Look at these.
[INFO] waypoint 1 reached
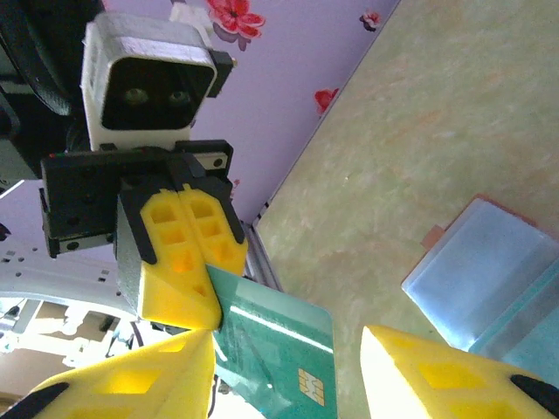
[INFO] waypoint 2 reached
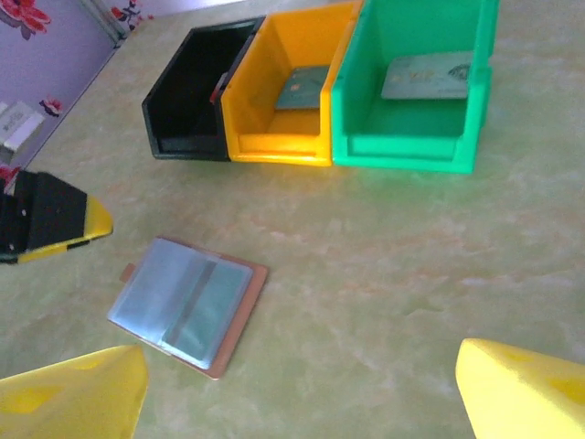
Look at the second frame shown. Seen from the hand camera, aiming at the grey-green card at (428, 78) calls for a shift up.
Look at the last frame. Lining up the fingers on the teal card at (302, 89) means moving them 6 mm right and 36 mm up.
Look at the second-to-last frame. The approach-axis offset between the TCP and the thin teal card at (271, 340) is 18 mm.
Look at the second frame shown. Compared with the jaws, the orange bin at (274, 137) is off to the left.
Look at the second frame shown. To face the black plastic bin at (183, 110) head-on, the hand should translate 148 mm left and 9 mm up.
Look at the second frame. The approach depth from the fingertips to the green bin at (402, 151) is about 234 mm.
